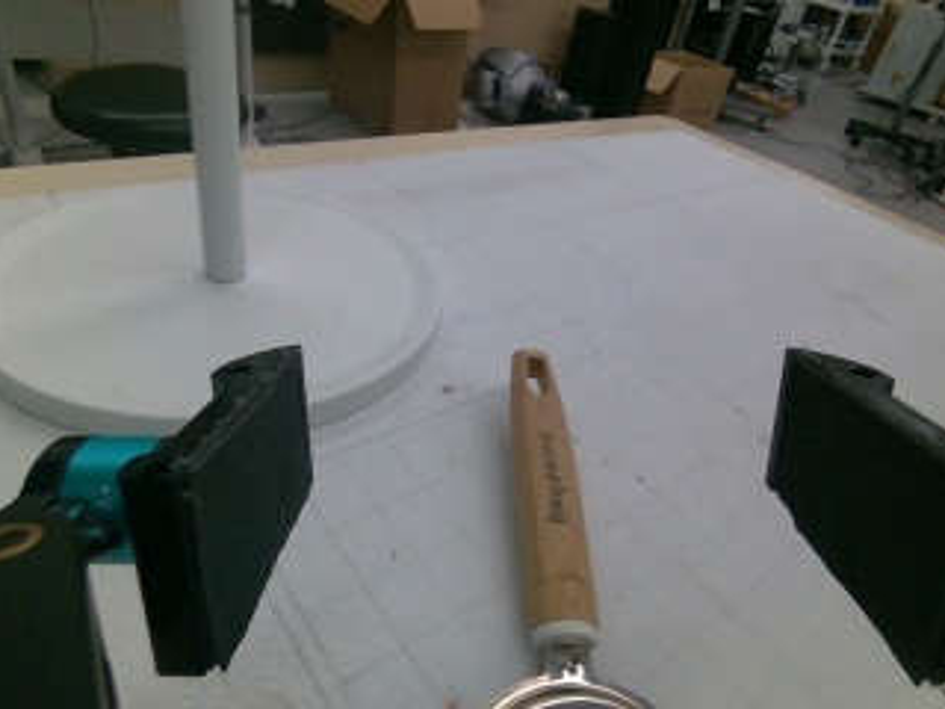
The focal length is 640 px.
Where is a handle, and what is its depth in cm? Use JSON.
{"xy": [559, 589], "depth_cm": 19.1}
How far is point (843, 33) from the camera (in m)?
4.865
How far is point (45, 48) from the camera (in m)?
1.610
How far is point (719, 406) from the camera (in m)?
0.305
